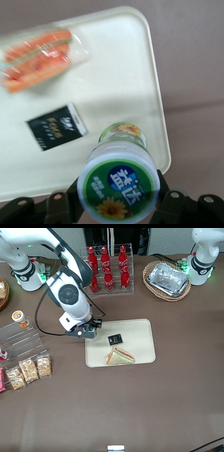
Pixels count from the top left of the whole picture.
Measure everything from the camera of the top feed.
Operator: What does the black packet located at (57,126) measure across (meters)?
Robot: 0.074 meters
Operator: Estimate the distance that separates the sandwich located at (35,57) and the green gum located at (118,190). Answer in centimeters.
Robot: 17.8 centimeters
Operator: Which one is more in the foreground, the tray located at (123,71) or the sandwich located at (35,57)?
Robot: The sandwich
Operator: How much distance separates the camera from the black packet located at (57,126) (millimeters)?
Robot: 275 millimeters
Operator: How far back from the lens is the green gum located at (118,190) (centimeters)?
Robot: 11.7 centimeters
